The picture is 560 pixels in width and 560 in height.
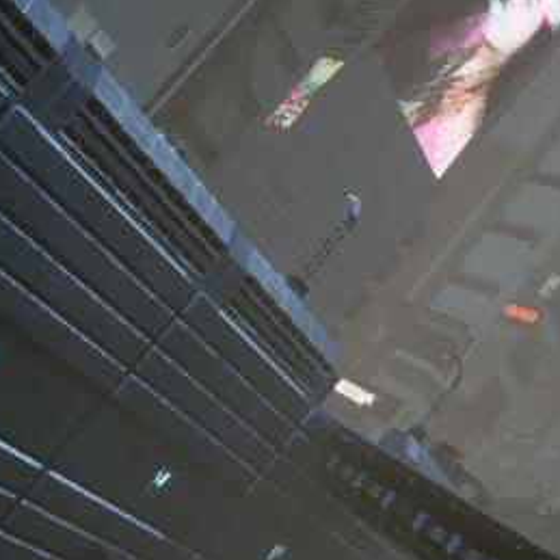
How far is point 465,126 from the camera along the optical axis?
4330cm

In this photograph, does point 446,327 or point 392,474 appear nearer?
point 392,474

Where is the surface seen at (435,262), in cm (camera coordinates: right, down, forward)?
(1436, -115, 6364)

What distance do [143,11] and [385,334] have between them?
126 feet

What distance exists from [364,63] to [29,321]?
2292cm

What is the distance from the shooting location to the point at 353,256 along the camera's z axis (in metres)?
36.5

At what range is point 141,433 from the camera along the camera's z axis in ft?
61.6

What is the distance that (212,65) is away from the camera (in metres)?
34.7

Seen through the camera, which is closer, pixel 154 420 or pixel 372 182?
pixel 154 420

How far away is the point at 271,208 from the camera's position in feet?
108

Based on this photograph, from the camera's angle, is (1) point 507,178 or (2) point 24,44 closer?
(2) point 24,44

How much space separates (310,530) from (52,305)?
40.4 feet

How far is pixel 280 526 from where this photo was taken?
22.7 m

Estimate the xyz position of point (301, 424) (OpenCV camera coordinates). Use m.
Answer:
(0.74, 4.77, 21.90)

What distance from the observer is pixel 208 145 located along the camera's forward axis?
3443cm

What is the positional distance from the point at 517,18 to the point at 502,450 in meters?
40.8

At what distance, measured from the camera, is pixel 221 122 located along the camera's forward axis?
34.0 metres

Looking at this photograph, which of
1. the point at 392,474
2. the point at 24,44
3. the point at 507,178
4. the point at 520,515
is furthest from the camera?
the point at 507,178

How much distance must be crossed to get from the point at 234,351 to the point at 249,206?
13.6 m

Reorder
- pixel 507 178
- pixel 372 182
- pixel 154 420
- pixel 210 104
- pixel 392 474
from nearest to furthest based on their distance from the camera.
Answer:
pixel 154 420, pixel 392 474, pixel 210 104, pixel 372 182, pixel 507 178

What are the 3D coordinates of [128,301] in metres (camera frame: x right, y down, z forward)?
(-3.66, 0.68, 17.51)

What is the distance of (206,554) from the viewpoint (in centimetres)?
2136

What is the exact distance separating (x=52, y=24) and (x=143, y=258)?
5127 millimetres
